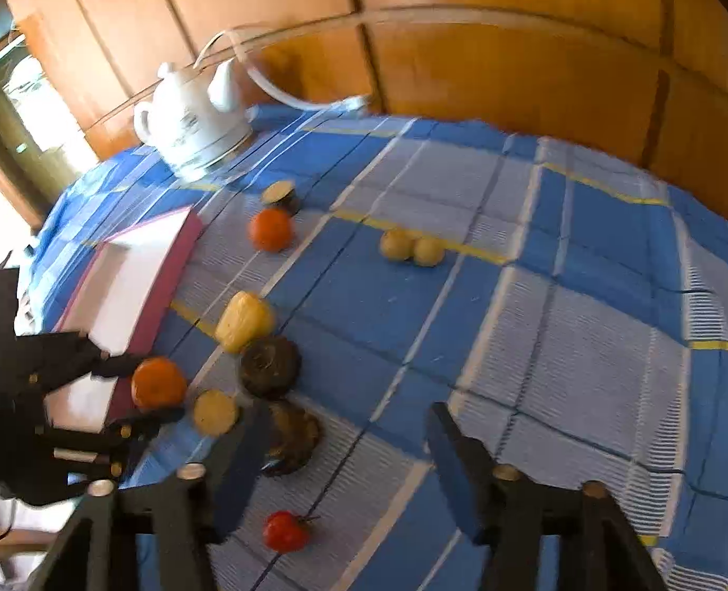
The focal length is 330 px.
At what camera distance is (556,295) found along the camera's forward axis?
0.689 feet

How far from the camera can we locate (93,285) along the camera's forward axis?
328mm

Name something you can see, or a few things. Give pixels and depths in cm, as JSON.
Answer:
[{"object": "small red fruit", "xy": [285, 531], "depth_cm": 13.3}]

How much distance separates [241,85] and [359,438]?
24.56 inches

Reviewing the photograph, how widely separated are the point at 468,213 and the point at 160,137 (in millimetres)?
443

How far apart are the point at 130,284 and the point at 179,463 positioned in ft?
0.79

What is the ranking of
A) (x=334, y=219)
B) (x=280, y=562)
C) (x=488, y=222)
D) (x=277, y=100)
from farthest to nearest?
(x=277, y=100) > (x=334, y=219) > (x=488, y=222) > (x=280, y=562)

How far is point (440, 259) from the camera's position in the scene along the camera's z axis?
0.24 meters

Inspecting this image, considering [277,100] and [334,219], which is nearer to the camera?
[334,219]

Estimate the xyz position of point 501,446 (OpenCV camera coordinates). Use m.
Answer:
(0.080, 0.085, 0.161)

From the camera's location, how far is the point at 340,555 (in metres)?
0.14

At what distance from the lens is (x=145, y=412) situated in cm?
16.5

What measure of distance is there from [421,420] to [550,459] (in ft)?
0.28

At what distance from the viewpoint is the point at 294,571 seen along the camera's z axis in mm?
132

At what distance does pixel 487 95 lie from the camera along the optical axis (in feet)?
1.12

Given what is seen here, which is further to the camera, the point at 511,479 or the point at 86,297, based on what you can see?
the point at 86,297

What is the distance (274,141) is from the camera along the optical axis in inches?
17.34

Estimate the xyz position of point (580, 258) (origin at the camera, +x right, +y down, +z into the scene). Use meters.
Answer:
(0.178, -0.034, 0.223)
